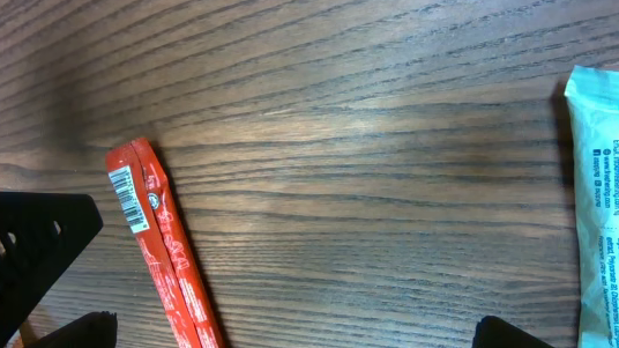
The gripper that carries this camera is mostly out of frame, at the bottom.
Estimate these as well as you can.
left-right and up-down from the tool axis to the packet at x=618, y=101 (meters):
right: 0.088, up: 0.053
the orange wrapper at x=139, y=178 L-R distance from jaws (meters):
left: 0.074
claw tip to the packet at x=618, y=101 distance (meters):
0.107
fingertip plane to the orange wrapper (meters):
0.091
